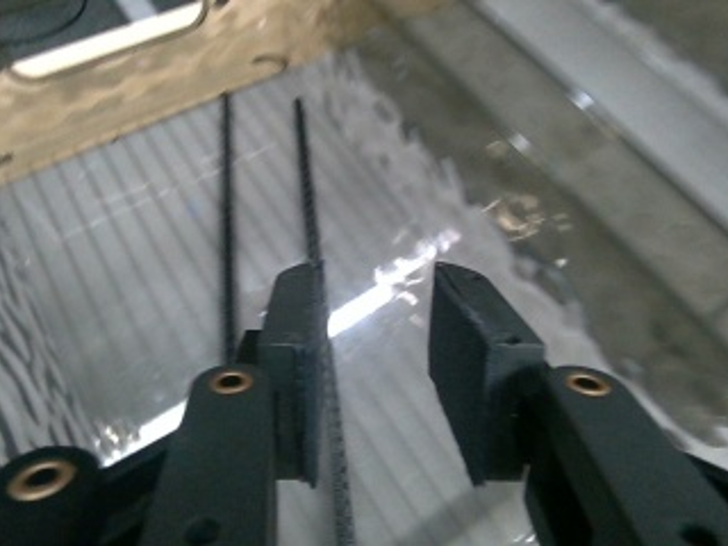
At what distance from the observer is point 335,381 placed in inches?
7.26

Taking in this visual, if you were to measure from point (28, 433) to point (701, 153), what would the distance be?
307 mm

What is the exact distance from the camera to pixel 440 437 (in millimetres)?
180

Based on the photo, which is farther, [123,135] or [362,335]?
[123,135]

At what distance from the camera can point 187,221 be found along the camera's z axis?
0.206m

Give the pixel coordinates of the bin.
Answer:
(23, 331)

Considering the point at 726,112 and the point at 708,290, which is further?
the point at 726,112

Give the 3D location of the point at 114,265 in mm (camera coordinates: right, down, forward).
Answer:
(-101, -3, 194)

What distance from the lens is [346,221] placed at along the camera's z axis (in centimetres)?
21.4

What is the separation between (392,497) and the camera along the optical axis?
0.170 meters

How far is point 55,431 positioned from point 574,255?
18.4 cm

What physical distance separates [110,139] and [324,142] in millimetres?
98

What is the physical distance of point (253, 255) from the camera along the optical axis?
203 millimetres

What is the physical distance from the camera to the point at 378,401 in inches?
7.22

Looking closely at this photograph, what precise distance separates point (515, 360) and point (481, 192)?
14.2 centimetres

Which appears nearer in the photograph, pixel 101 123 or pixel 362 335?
pixel 362 335

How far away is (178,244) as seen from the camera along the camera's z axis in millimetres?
201

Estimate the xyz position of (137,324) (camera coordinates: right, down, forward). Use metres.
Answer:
(-0.087, 0.020, 0.185)
